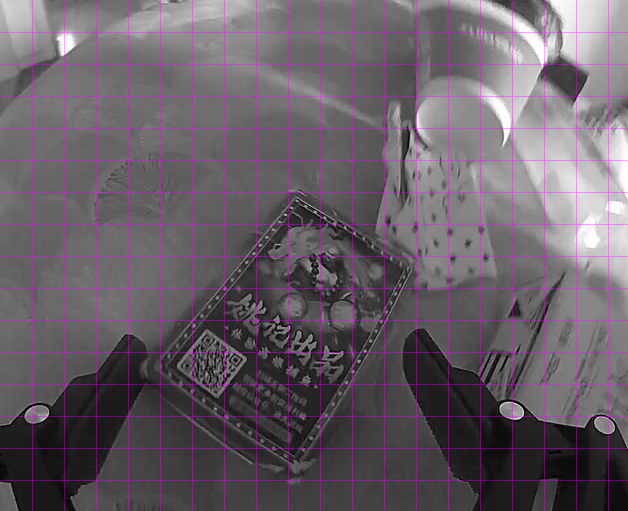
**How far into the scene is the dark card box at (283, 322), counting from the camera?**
115 mm.

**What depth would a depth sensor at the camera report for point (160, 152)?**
169 mm.

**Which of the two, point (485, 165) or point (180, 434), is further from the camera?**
Point (485, 165).

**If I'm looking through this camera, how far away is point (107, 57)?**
206 mm.

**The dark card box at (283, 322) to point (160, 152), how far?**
114 mm.

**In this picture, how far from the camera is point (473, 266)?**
164 mm.

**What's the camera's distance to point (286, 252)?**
128 mm.

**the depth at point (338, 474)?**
116 mm.

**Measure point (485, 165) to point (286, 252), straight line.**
160 mm.

